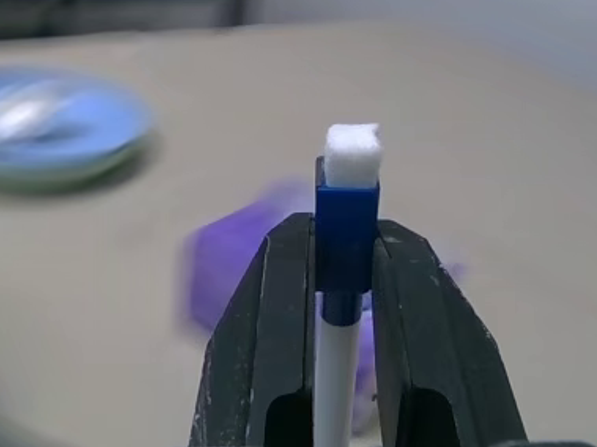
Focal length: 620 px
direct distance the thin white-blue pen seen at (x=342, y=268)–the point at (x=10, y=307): 28.0 centimetres
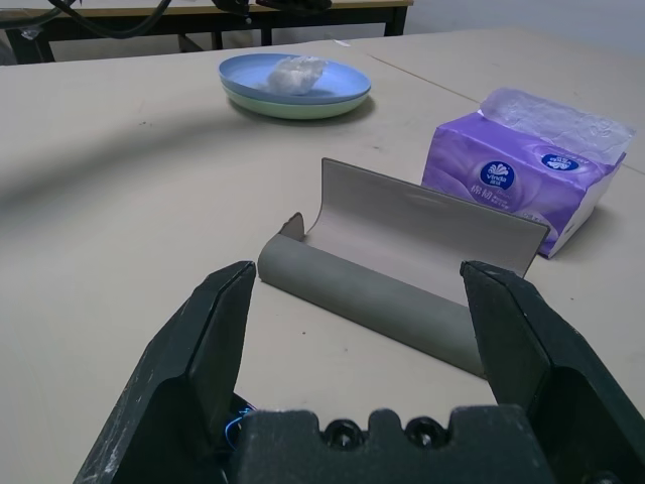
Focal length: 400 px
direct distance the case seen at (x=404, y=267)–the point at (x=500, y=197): 9.7 centimetres
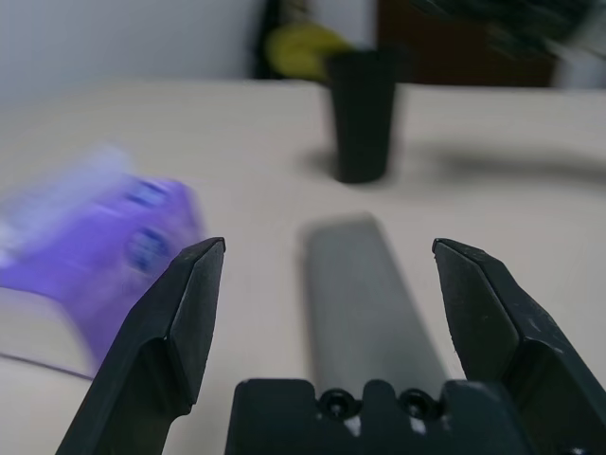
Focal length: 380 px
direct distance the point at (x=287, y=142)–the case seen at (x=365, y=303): 31.5 centimetres
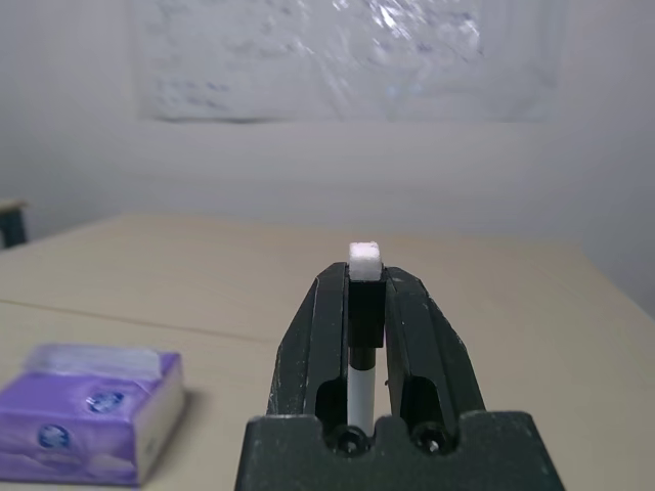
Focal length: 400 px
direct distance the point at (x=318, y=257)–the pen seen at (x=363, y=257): 70.4 centimetres
